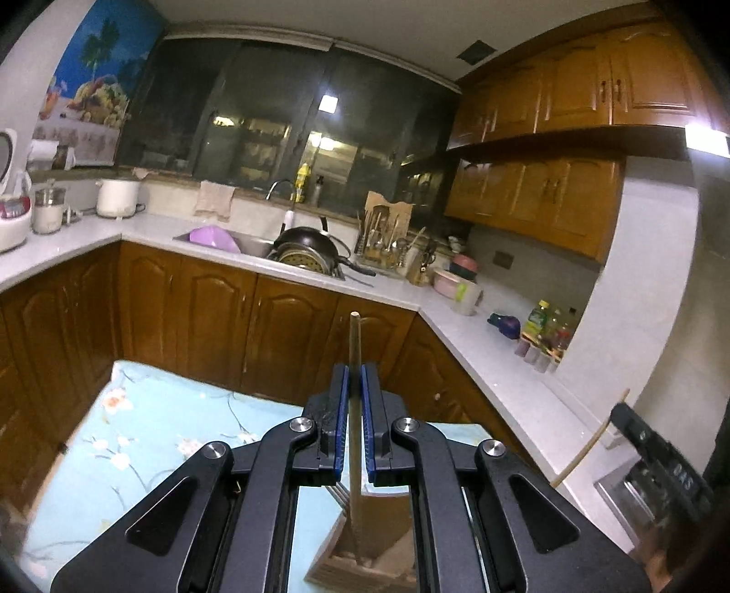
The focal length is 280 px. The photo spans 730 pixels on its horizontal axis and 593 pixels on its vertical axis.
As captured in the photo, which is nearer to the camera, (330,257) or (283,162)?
(330,257)

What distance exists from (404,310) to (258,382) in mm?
778

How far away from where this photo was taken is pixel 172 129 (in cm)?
136.8

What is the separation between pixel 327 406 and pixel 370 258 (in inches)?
57.41

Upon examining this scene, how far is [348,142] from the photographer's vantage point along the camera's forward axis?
159.9 cm

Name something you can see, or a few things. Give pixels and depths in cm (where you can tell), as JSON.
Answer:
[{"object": "blue floral cloth", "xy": [137, 434], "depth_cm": 29.4}, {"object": "wooden utensil holder", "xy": [365, 566]}, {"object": "white L-shaped counter", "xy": [479, 347], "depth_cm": 95.3}, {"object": "wooden chopstick", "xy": [354, 338]}]

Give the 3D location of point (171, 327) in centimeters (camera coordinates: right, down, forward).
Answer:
(-83.9, 13.0, 112.4)

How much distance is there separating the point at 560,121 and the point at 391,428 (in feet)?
3.92

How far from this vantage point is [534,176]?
3.120 feet

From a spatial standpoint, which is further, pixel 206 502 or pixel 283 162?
pixel 283 162

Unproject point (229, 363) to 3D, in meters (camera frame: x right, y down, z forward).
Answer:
(-0.577, 0.302, 1.224)

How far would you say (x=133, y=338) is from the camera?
1.11m

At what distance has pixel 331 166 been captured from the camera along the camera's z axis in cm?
163.2

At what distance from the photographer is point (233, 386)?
1275mm

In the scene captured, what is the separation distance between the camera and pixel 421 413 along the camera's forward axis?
3.247 ft

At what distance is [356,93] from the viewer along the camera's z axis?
4.895ft

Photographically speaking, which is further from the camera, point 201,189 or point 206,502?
point 201,189

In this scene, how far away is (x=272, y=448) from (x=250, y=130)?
1.92 m
